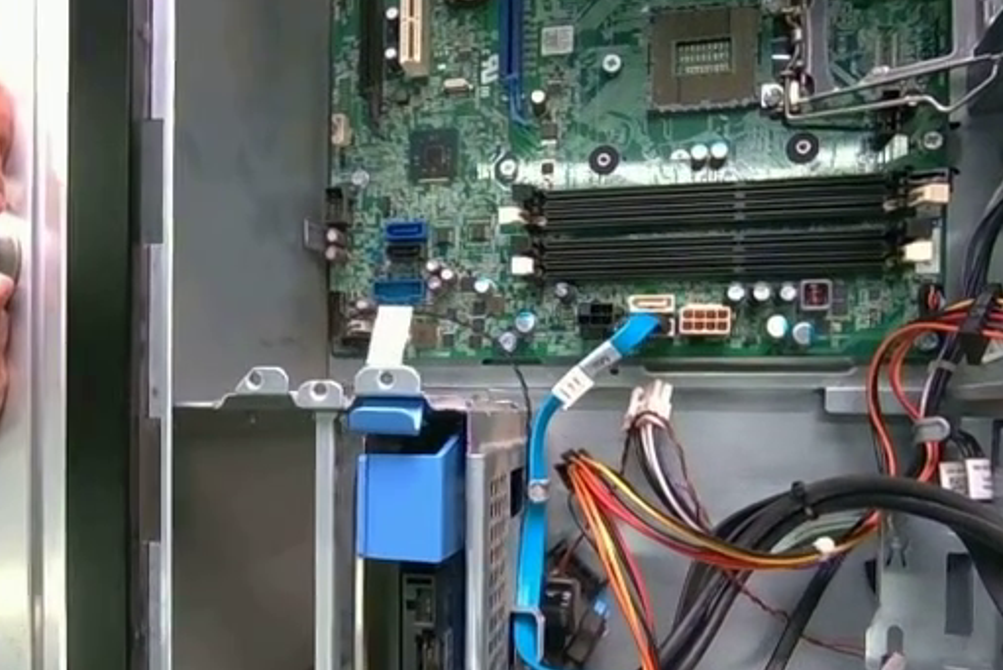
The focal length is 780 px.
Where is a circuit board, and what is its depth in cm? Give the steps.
Location: (609, 71)
Endpoints: (332, 149), (947, 149)
Apparent span = 947 - 332 = 615 px
True span ≈ 24.7 cm
Depth = focal length × true span / apparent span = 780 × 24.7 / 615 = 31.3 cm
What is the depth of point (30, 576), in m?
0.419
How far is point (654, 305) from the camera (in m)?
0.308
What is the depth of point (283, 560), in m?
0.318
